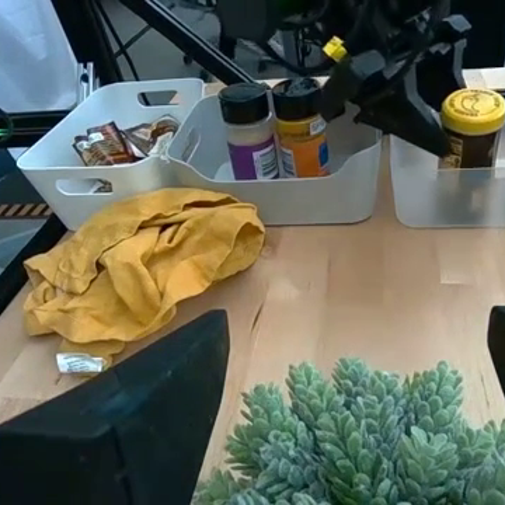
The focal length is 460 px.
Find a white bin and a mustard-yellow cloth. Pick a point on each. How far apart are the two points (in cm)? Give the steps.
White bin: at (61, 177), depth ≈ 42.6 cm
Mustard-yellow cloth: at (173, 239), depth ≈ 37.1 cm
Difference in the image plane ≈ 13.6 cm
Depth difference = 42.6 - 37.1 = 5.5 cm
Straight-line distance = √(difference in the image plane² + depth difference²) = √(13.6² + 5.5²) = 14.7 cm
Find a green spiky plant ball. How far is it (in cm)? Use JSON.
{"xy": [369, 441], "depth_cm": 14.4}
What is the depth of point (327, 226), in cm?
43.8
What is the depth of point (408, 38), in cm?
35.5
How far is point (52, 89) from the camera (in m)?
2.893
